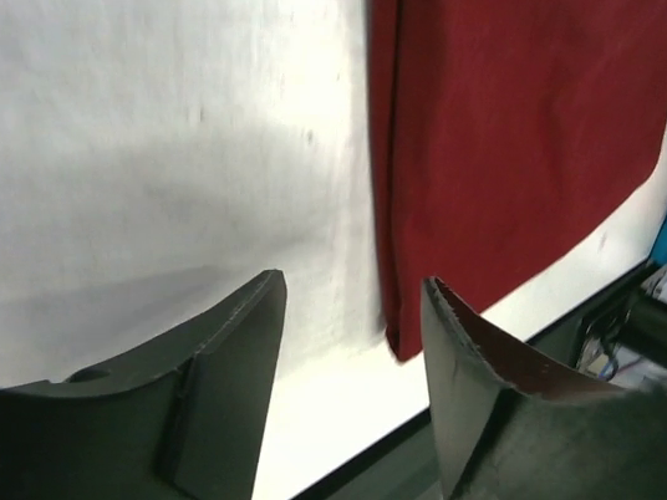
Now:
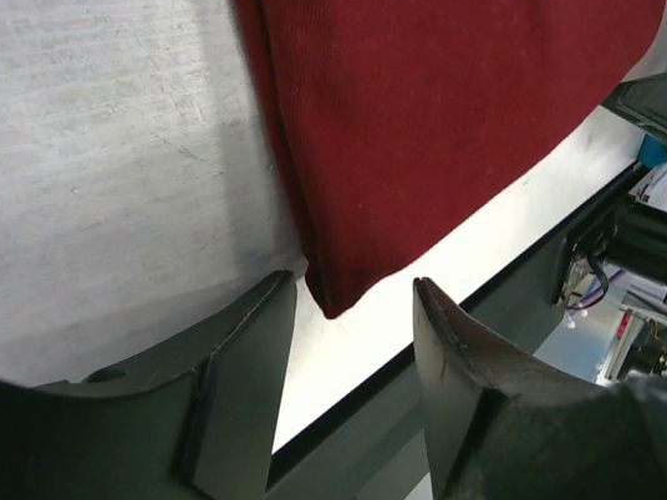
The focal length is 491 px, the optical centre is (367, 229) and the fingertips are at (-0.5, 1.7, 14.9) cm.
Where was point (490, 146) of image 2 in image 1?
[518, 252]
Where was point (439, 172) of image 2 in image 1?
[481, 269]
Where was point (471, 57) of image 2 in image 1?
[507, 197]
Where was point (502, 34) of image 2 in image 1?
[531, 179]
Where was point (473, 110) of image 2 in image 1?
[508, 228]
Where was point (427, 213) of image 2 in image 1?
[469, 297]
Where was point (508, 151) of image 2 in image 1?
[531, 255]
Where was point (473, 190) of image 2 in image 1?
[506, 280]
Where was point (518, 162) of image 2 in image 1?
[539, 262]
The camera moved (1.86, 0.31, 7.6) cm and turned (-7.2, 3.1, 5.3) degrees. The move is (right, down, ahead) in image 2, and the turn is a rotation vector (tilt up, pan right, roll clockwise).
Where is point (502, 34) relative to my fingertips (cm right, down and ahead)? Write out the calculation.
Same point in image 1: (531, 179)
Lens distortion: small
Corrected for the turn = (531, 179) rotated by (7.2, -3.1, -5.3) degrees = (497, 103)
Disparity in y = 103 - 34 = 69 px
Pixels from centre = 103 - 229 = -126 px
Depth = (focal length · move down - pixels from centre · move ahead) / disparity = (491 · 0.31 - (-126) · 7.6) / 69 = (152.21 - (-957.6)) / 69 = 1109.81 / 69 = 16.1 cm
Right of the camera = (x - centre x) · depth / focal length = (502 - 367) · 16.1 / 491 = 4.4 cm
Down from the camera = (y - centre y) · depth / focal length = (34 - 229) · 16.1 / 491 = -6.4 cm
From the fingertips = (right, down, depth) - fingertips = (4.4, -6.4, 16.1) - (-0.5, 1.7, 14.9) = (4.9, -8.1, 1.2) cm
Between the fingers? no
